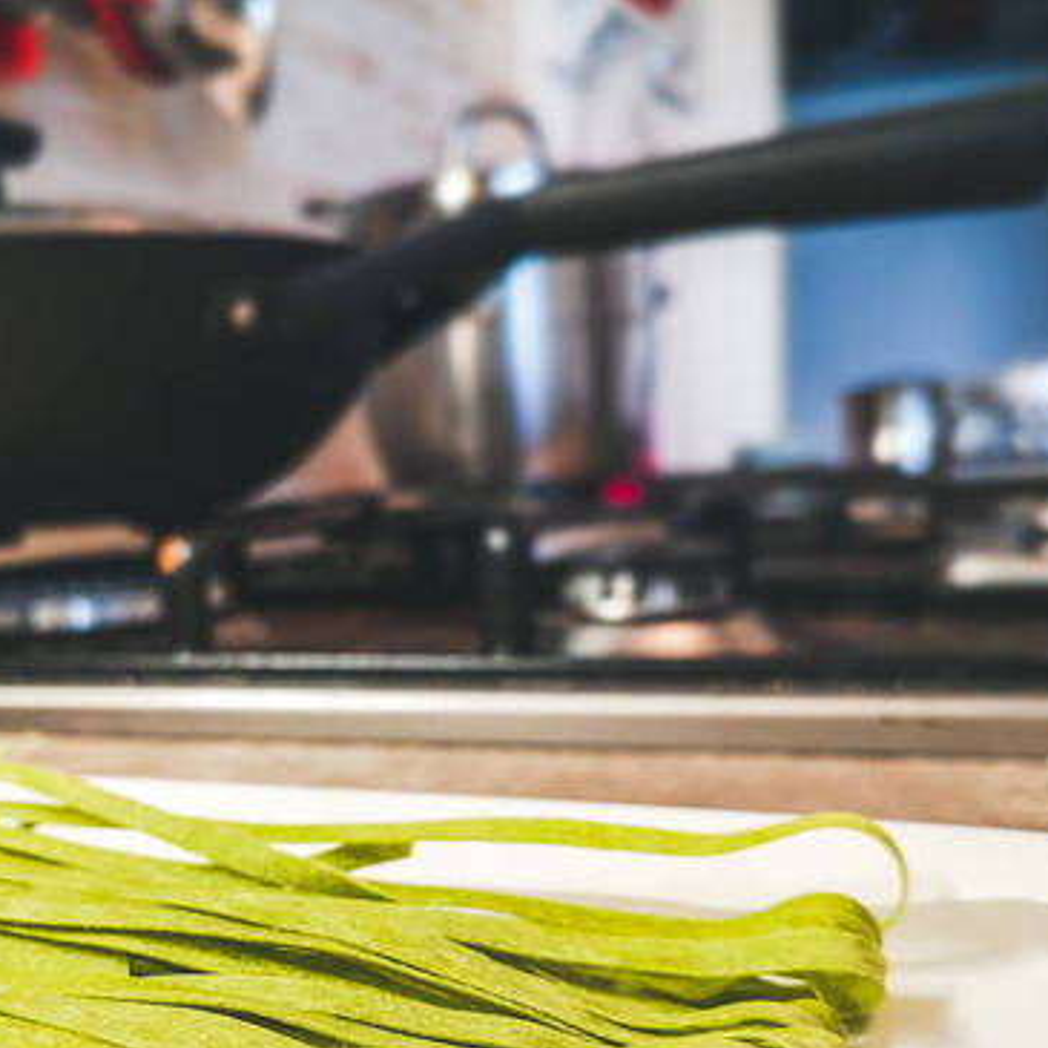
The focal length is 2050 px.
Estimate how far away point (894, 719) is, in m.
0.473
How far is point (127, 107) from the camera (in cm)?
95.7
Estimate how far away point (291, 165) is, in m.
1.131
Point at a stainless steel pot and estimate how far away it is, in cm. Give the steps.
Location: (512, 340)
Endpoints: (463, 110), (541, 480)
Span in pixels = √((541 − 463)² + (480 − 110)²) = 378 px
Actual span ≈ 17.6 cm
Depth = focal length × actual span ÷ span in pixels = 2050 × 17.6 ÷ 378 = 95.4 cm
